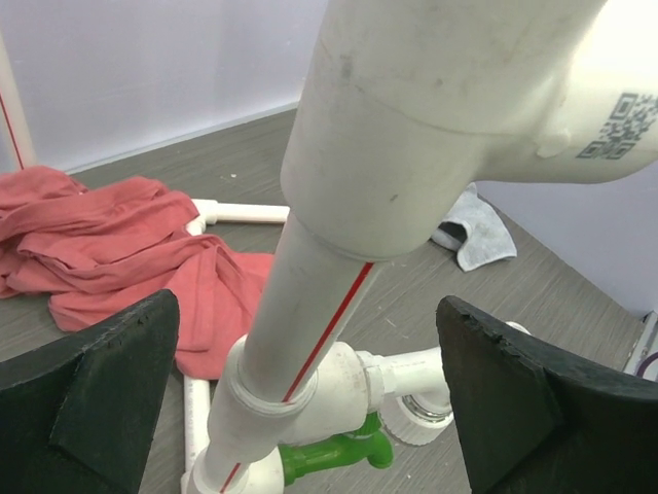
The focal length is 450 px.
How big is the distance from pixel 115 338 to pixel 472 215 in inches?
26.86

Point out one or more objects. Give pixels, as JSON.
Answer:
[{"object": "pipe", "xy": [320, 298]}]

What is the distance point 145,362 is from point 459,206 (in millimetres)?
676

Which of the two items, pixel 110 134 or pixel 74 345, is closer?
pixel 74 345

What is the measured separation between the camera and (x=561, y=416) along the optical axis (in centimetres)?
7.5

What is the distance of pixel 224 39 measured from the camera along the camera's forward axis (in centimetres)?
66.7

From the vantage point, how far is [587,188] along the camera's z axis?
2.429ft

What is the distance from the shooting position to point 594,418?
0.219ft

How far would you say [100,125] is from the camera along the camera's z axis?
1.999ft

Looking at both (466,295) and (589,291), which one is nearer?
(466,295)

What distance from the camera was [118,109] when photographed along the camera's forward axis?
61.5 centimetres

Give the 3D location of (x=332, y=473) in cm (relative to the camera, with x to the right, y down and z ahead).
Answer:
(0.3, 22.9, 44.6)

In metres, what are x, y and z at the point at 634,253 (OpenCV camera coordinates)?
(0.497, 0.011, 0.734)

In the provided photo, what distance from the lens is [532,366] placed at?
0.09 meters

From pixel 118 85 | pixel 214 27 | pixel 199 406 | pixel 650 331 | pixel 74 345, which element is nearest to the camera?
pixel 74 345

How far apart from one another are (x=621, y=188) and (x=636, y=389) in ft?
2.51

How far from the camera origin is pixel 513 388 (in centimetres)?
9.3

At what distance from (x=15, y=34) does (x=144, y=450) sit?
53.4 cm
